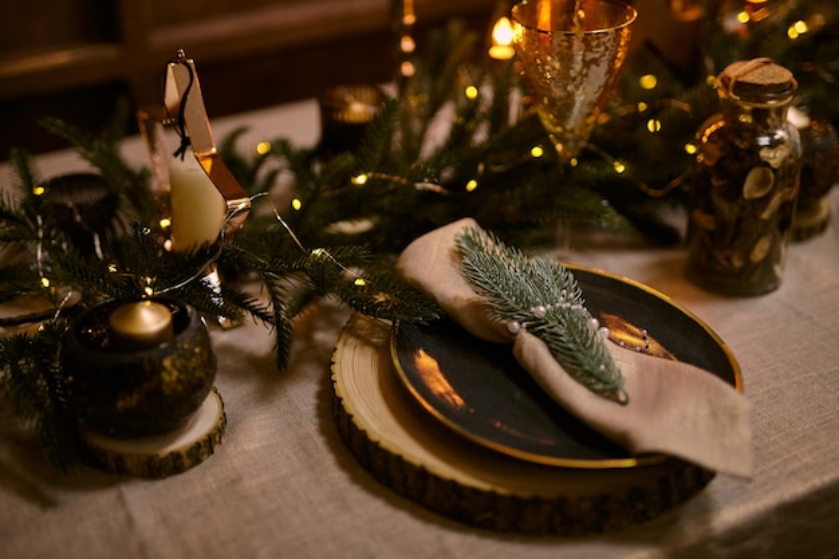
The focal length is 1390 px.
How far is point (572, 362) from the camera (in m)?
1.012
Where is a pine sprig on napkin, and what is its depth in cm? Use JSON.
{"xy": [542, 307], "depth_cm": 105.3}
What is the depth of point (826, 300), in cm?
122.5
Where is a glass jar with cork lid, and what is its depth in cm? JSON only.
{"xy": [745, 181], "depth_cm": 117.8}
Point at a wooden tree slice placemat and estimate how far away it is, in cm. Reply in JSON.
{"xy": [477, 467], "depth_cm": 97.2}
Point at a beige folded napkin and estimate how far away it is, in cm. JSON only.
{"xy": [648, 380], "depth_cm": 100.7}
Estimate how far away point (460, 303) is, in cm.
108.1
